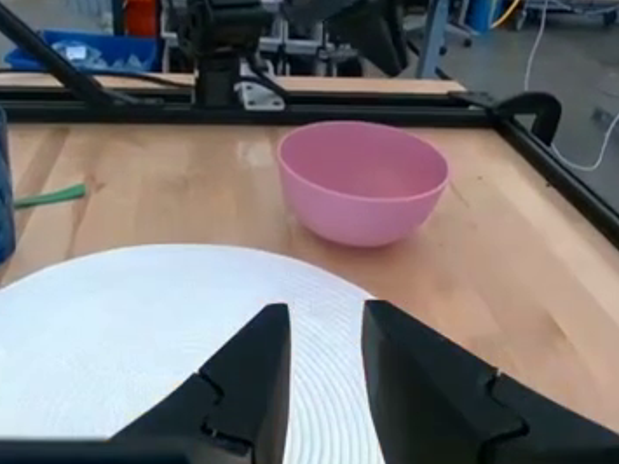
Q: I'd like the distance from the camera to the point at 520,145. [centimetres]
A: Along the camera's viewing axis, the point at 520,145 is 70.3 centimetres out.
Q: What depth does the camera see the point at 292,81 at, in centimetres?
A: From the lens, the point at 292,81 is about 84.7 centimetres away.
Q: Determine whether the point at 304,121 is positioned farther from the camera than the point at 295,161.
A: Yes
Q: Which sits in front relative to the camera, the point at 267,211 or the point at 255,407?
A: Looking at the point at 267,211 and the point at 255,407, the camera sits closer to the point at 255,407.
Q: What's the camera's distance to the point at 135,257, in centimetres?
A: From the lens, the point at 135,257 is about 45.3 centimetres away.
Q: What's the straight distance from the point at 295,161 over to the point at 292,81, in centimetres?
A: The vector from the point at 295,161 to the point at 292,81 has a length of 36.6 centimetres.
